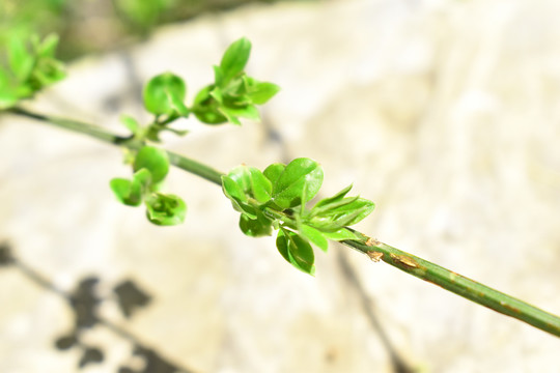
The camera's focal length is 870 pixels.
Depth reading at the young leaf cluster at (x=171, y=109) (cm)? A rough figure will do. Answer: 19
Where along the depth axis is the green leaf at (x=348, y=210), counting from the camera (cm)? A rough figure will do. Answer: 16
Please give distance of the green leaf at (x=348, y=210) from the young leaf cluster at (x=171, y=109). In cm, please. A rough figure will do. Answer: 5
